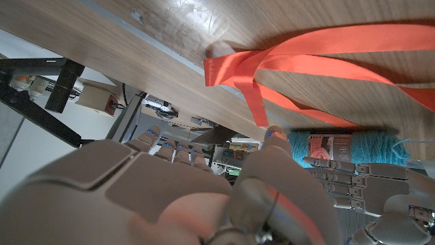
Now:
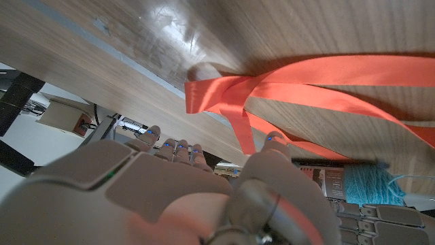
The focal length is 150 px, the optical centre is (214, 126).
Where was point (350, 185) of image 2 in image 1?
[356, 149]
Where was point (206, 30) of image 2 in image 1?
[221, 14]
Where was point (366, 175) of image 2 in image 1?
[373, 140]
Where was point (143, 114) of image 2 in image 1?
[166, 91]
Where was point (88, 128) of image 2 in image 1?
[116, 108]
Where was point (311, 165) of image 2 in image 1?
[320, 133]
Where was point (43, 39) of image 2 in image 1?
[90, 31]
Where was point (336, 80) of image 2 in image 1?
[335, 49]
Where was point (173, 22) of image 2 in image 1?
[195, 9]
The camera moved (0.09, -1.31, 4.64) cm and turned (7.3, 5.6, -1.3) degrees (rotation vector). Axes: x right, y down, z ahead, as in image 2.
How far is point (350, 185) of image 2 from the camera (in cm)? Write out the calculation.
Same point in image 1: (356, 149)
Lens distortion: small, but non-square pixels can throw off triangulation
Depth ≈ 32.3 cm
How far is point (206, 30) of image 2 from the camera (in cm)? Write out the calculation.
Same point in image 1: (221, 14)
Lens distortion: small, but non-square pixels can throw off triangulation
Depth ≈ 14.2 cm
